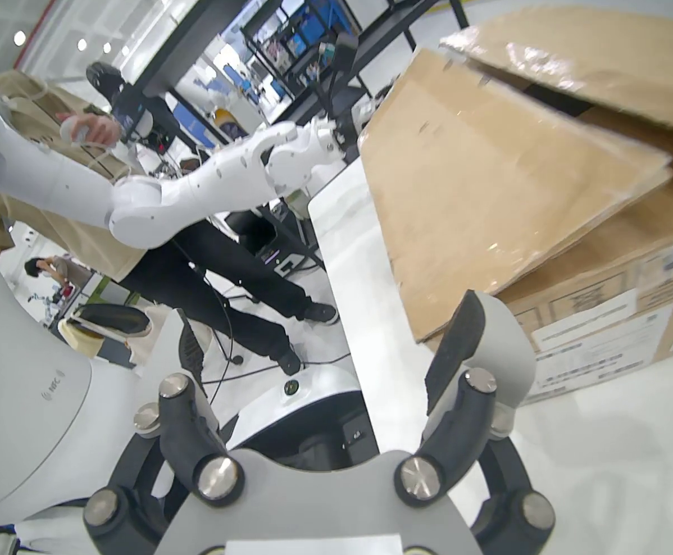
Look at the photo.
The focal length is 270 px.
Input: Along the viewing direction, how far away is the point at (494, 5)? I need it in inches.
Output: It's roughly 82.4 in from the lens.
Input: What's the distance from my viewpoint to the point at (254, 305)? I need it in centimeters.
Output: It's about 163.9 cm away.
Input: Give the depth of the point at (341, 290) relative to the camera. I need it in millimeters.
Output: About 464 mm.
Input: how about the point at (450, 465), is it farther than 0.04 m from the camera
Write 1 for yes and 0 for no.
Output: 1
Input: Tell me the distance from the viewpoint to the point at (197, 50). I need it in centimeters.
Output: 73.9 cm from the camera.
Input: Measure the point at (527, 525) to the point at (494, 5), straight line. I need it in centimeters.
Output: Around 333.8 cm.
